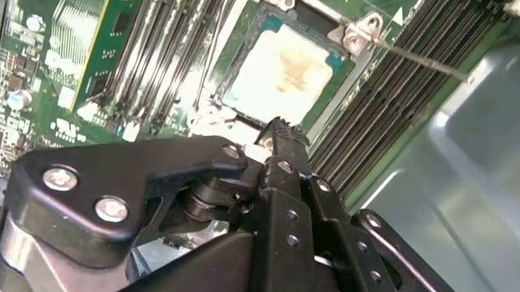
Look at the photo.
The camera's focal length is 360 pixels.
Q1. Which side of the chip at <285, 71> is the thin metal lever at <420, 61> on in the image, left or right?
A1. right

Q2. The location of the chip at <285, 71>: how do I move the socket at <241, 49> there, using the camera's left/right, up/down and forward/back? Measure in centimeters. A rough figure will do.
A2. right 2 cm / down 1 cm / back 0 cm

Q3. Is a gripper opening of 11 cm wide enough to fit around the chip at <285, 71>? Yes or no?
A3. yes

